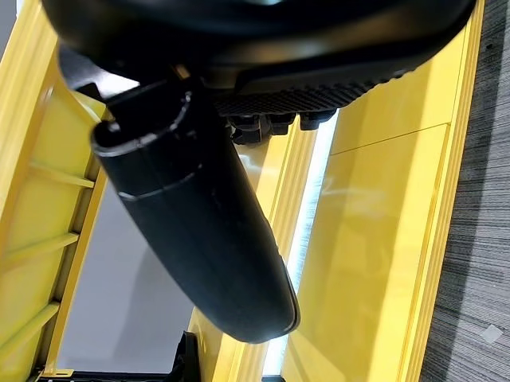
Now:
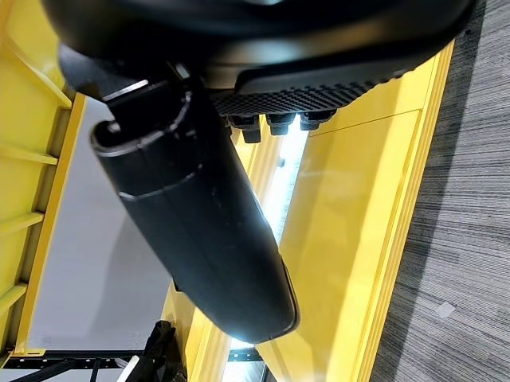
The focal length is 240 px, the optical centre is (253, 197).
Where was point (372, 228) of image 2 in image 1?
[405, 246]
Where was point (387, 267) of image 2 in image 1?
[425, 287]
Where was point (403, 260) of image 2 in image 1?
[441, 280]
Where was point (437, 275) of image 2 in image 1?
[479, 296]
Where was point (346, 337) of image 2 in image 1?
[383, 364]
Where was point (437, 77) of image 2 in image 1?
[462, 91]
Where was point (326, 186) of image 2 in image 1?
[351, 203]
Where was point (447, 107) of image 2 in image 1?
[475, 120]
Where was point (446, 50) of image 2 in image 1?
[469, 62]
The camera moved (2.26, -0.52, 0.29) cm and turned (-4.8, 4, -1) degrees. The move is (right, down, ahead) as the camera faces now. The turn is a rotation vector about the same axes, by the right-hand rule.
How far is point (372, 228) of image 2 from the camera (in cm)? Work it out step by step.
Same point in image 1: (405, 246)
Lens distortion: small
With the camera's turn undone = (405, 246) rotated by (4.8, -4, 1) degrees = (380, 226)
Shift in x = 380 - 372 = 8 px, too small to triangulate
Depth: about 61.5 cm
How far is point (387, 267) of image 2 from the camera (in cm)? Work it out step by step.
Same point in image 1: (425, 287)
Lens distortion: small
With the camera's turn undone = (425, 287) rotated by (4.8, -4, 1) degrees = (395, 264)
Shift in x = 395 - 387 = 8 px, too small to triangulate
Depth: about 56.4 cm
